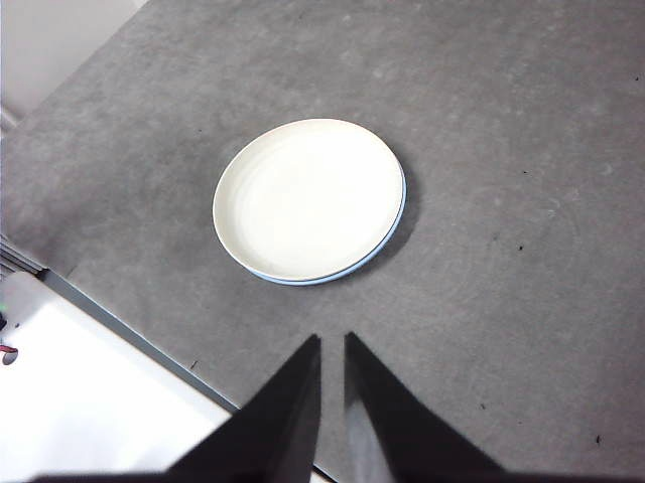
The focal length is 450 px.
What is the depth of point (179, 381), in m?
0.438
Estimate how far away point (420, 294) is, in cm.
41.8
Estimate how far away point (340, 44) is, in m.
0.629
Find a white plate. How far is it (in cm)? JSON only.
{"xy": [307, 203], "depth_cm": 49.5}
